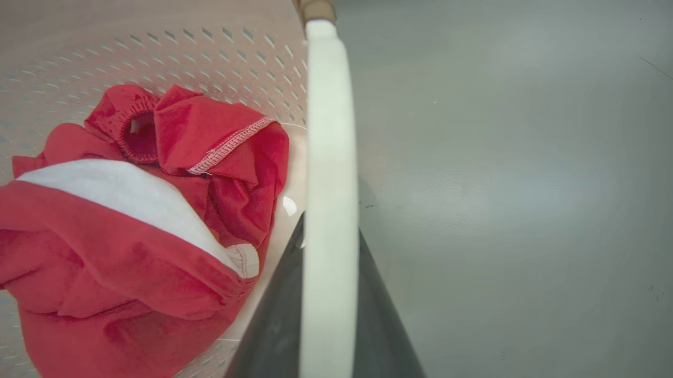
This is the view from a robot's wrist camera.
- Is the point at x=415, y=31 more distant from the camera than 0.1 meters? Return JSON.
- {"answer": true}
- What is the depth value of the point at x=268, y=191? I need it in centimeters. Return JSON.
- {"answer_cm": 18.5}
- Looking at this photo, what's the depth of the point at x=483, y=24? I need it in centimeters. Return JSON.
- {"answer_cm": 25.4}
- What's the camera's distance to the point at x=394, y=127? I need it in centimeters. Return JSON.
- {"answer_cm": 22.2}
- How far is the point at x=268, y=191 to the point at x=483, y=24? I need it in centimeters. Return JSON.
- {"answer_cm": 27.4}
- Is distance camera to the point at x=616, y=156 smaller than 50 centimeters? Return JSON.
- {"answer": true}
